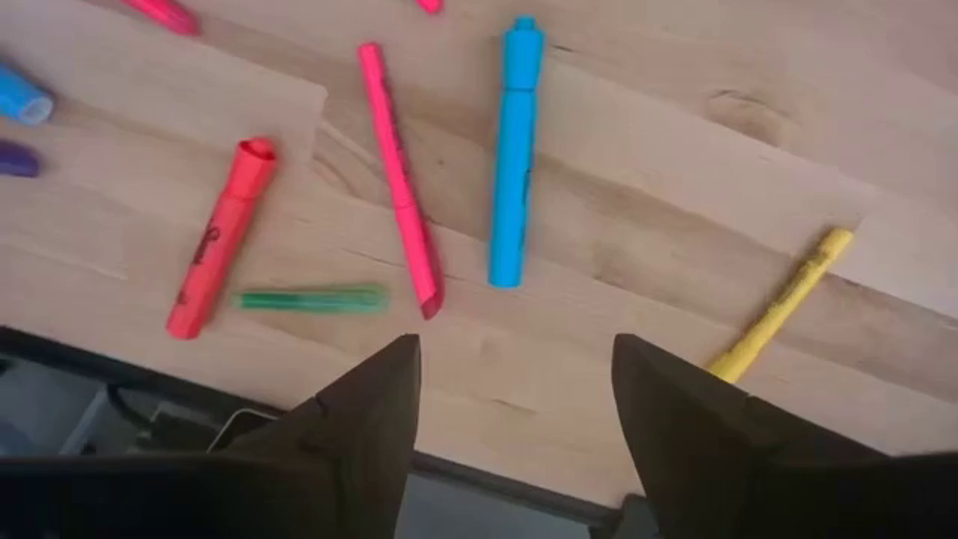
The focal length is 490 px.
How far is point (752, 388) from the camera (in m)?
0.280
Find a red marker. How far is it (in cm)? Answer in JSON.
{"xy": [255, 162], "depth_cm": 22.7}
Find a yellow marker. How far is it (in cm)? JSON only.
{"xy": [737, 360], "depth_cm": 26.3}
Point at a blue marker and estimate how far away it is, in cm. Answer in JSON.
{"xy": [524, 38], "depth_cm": 20.0}
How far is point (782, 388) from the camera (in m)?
0.279
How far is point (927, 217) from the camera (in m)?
0.237
